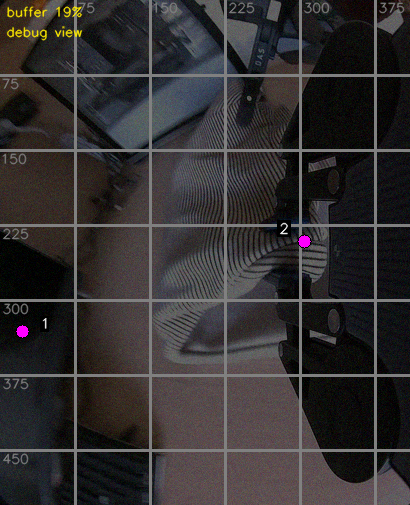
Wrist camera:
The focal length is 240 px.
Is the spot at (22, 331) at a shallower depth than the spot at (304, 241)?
No.
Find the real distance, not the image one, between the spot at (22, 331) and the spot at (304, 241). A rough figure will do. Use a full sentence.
The vector from the spot at (22, 331) to the spot at (304, 241) has a length of 25 cm.
